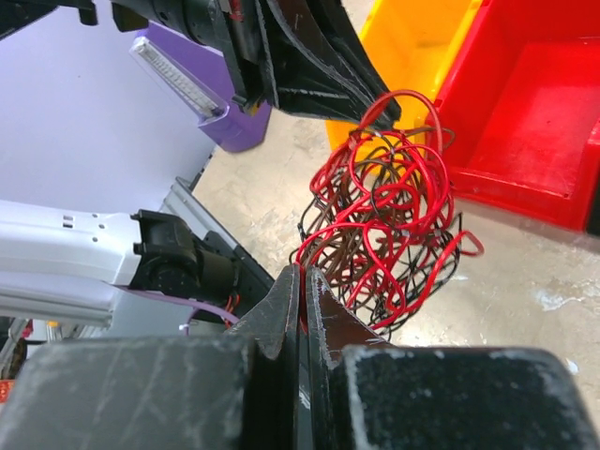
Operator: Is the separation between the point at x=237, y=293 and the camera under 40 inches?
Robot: Yes.
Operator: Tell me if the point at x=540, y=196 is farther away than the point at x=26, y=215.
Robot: No.
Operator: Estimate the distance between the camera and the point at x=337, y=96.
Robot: 9.3 inches.
